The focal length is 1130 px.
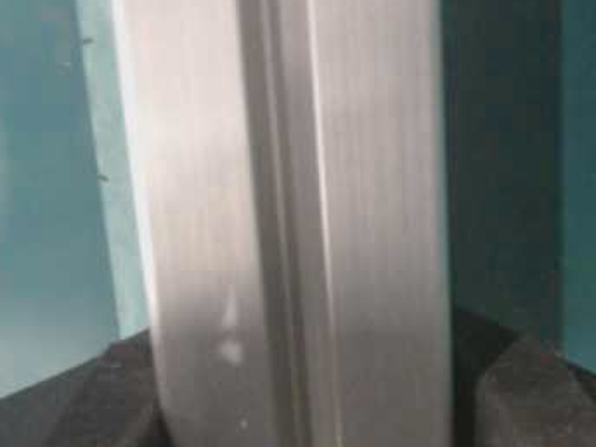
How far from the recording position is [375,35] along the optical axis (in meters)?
0.10

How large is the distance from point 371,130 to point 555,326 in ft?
0.25

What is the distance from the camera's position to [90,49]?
0.16 meters

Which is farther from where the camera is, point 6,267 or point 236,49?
point 6,267

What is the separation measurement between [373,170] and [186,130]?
0.059 ft

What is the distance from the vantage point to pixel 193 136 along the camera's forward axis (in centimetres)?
10.7

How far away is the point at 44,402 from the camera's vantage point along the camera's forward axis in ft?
0.35

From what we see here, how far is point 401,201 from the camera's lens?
4.27 inches

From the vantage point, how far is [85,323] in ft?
0.59

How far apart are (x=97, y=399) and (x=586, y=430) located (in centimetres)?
4.7

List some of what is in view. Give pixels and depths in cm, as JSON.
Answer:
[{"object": "rail", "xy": [274, 142], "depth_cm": 10.8}]

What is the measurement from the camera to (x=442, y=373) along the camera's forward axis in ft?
0.37

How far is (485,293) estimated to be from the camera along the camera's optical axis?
0.17 meters

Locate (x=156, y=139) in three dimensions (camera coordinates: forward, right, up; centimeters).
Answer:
(10.7, -1.3, 0.8)

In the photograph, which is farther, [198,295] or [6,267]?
[6,267]

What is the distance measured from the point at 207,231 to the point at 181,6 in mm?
21

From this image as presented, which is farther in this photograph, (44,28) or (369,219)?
(44,28)

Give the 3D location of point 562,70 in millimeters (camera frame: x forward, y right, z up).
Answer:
(162, 37, 22)
